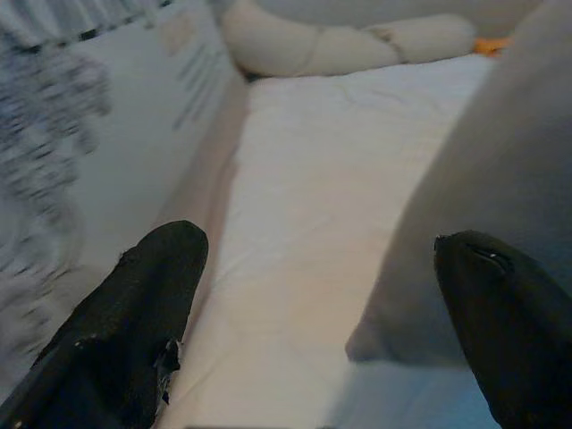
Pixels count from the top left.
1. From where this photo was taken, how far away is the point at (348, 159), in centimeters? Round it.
The depth is 63 centimeters.
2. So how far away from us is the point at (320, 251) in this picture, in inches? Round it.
Looks like 17 inches.
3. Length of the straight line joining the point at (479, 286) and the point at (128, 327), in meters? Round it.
Straight line: 0.07 meters.
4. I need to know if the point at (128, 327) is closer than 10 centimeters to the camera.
yes
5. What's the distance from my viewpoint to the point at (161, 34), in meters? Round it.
It's about 0.50 meters away.
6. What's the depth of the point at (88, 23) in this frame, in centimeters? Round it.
Close to 34 centimeters.
